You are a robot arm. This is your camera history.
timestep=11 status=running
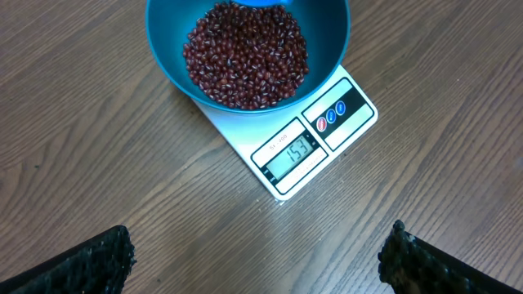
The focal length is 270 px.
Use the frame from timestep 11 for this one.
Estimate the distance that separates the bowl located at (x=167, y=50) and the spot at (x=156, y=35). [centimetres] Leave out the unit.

1.7

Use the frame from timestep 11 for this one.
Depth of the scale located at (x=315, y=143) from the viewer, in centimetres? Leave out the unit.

28.9

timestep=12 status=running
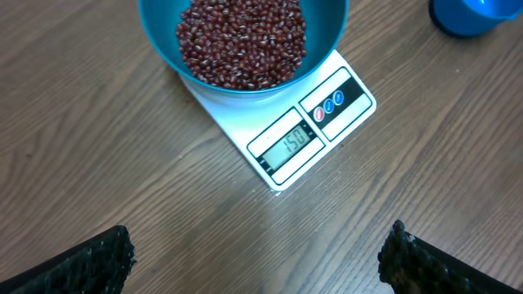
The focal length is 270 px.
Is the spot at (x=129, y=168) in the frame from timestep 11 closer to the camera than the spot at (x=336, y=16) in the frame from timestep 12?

No.

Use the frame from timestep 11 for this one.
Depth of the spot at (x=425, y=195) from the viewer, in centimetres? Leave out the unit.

30.3

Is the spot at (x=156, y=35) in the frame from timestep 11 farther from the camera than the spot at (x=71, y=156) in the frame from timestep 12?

No.

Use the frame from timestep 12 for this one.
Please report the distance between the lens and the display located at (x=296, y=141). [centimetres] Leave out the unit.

28.2

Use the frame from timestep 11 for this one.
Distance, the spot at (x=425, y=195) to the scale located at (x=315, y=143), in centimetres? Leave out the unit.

14.4

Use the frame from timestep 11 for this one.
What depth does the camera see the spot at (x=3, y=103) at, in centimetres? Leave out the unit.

29.7

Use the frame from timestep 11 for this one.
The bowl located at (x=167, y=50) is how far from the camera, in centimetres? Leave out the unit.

23.5

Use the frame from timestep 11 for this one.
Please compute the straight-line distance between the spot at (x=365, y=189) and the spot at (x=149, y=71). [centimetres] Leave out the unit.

28.5

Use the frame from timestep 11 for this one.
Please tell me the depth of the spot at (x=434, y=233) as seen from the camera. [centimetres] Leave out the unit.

29.7

